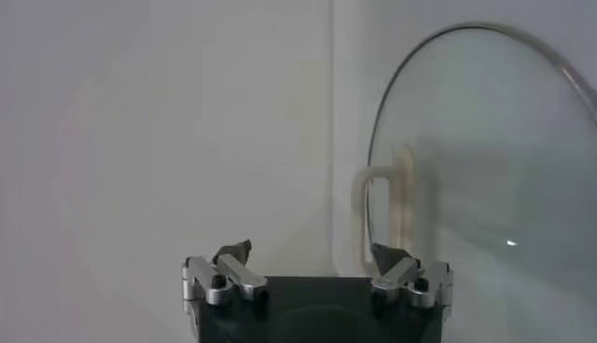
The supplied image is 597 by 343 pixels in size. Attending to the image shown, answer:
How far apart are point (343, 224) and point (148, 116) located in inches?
14.96

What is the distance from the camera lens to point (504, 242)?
176 millimetres

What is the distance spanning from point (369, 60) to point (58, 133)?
1.669 feet

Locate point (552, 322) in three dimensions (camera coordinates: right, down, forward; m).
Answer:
(0.124, 0.073, 0.149)

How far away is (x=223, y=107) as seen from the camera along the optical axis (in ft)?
1.766

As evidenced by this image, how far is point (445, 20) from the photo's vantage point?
22.0 cm

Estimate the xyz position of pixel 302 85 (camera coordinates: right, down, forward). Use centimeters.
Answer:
(0.5, -15.7, 55.0)

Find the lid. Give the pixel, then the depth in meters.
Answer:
(486, 167), 0.187 meters

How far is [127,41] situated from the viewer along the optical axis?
494 millimetres

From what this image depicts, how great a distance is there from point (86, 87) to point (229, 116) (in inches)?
9.14

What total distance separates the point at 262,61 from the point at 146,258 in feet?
1.372

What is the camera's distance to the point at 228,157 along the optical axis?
55.6 cm

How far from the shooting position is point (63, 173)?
1.697ft

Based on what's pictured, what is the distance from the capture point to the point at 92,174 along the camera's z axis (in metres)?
0.525

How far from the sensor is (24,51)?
0.473 meters

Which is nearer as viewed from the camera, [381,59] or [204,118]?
[381,59]

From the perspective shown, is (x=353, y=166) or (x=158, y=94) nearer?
(x=353, y=166)
